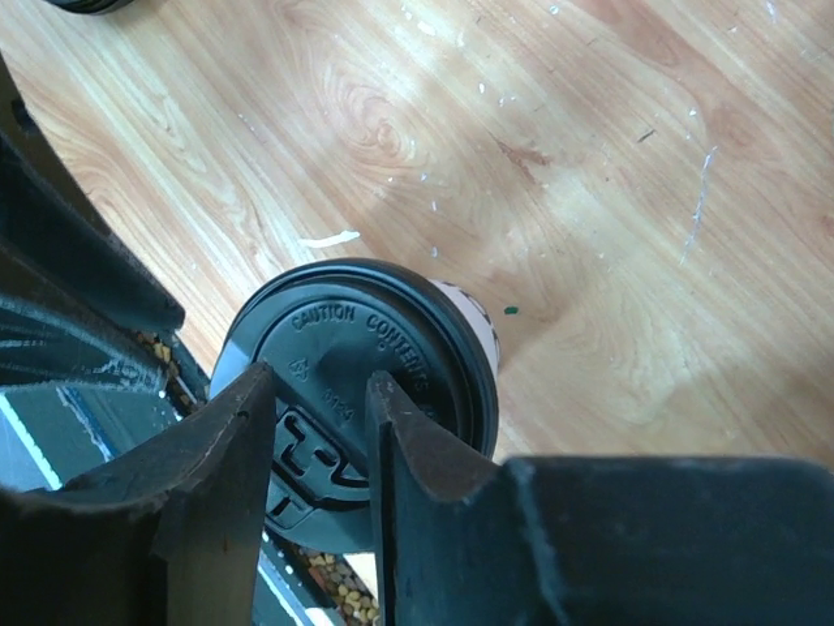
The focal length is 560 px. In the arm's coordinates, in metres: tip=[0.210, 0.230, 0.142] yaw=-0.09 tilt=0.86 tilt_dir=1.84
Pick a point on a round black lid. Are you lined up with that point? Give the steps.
Round black lid: pixel (348, 318)
Spot straight below the gripper: (334, 370)
Gap right in the image ≈ 0.005 m
Gap up in the image ≈ 0.014 m
Image right, in the arm's axes = (cos(yaw), sin(yaw)) = (cos(-0.09), sin(-0.09)) = (0.996, -0.090)
Image up, in the arm's axes = (-sin(yaw), cos(yaw)) = (0.090, 0.996)
Move = gap right × image right + gap up × image up = 0.005 × (0.996, -0.090) + 0.014 × (0.090, 0.996) = (0.006, 0.013) m
Goal = tip + move = (0.210, 0.230) + (0.006, 0.013) = (0.216, 0.243) m
Length of the move = √(0.006² + 0.013²) = 0.014 m
Lined up (within 0.02 m)? 0.014 < 0.02, so yes
